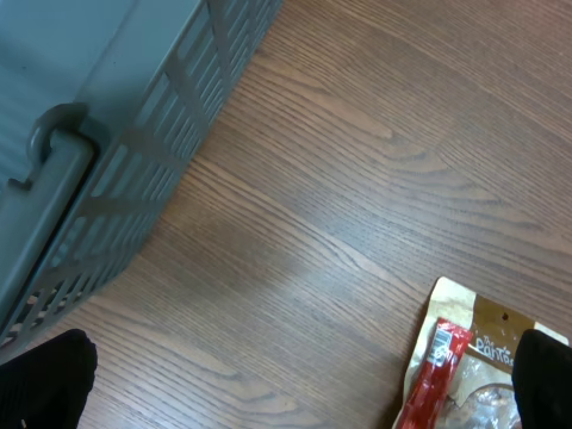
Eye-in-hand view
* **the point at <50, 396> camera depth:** 82mm
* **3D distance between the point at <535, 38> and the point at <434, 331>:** 325mm
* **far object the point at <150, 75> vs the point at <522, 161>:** The point at <522, 161>
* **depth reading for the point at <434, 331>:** 381mm
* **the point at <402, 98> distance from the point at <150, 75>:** 326mm
